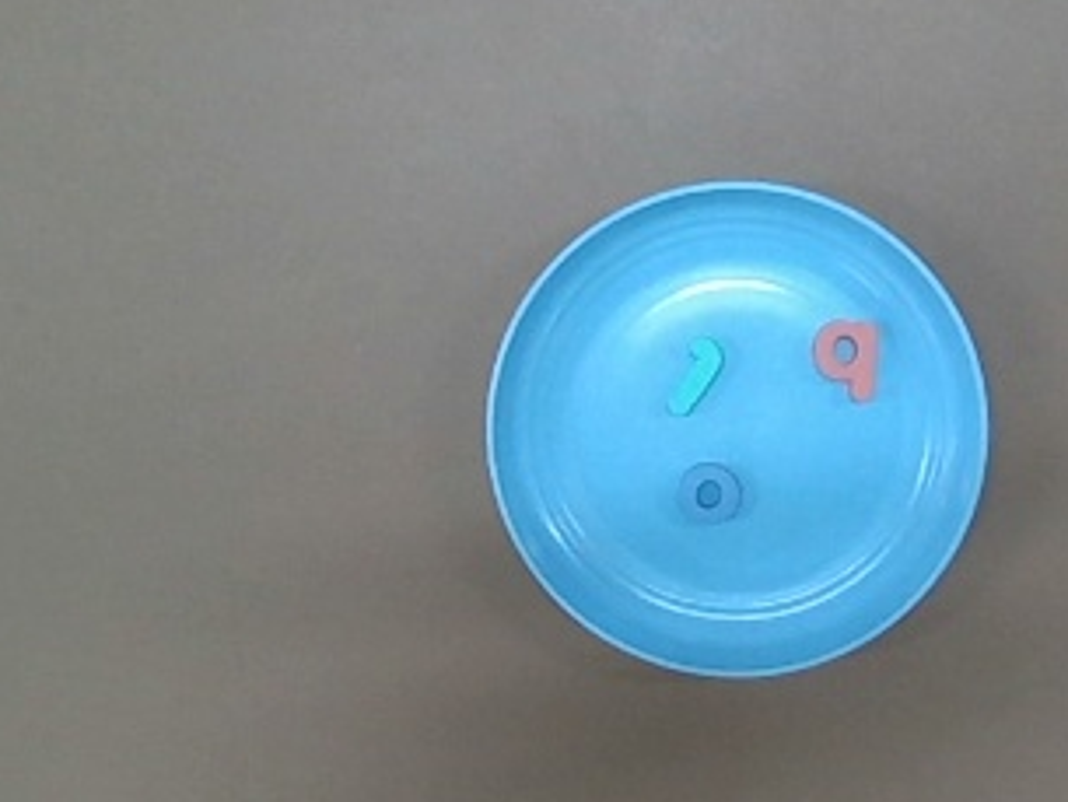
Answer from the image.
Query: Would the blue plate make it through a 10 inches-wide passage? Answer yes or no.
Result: Yes.
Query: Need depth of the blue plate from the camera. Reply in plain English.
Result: The distance between the lens and the blue plate is 21.6 inches.
